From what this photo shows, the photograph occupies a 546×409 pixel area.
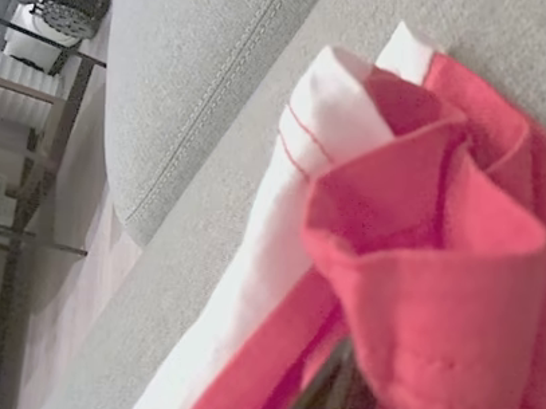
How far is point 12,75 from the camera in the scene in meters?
3.499

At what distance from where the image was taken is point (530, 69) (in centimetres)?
12.7

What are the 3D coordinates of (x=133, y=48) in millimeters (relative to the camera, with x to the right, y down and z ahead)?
(-100, -118, 597)

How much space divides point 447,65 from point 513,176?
0.037m

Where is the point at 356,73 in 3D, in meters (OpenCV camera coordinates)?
(0.015, -0.024, 0.124)

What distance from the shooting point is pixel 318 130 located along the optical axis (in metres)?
0.124

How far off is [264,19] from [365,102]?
1.137 ft

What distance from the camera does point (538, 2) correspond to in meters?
0.133

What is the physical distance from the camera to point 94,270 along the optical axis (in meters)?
2.079

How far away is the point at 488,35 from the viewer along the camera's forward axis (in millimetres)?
145

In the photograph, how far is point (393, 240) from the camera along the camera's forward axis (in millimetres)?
108

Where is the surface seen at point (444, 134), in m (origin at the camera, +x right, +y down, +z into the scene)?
(0.028, -0.012, 0.110)

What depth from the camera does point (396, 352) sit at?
8.2cm

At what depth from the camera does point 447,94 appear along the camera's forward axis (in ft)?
0.431

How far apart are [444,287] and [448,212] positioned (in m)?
0.031
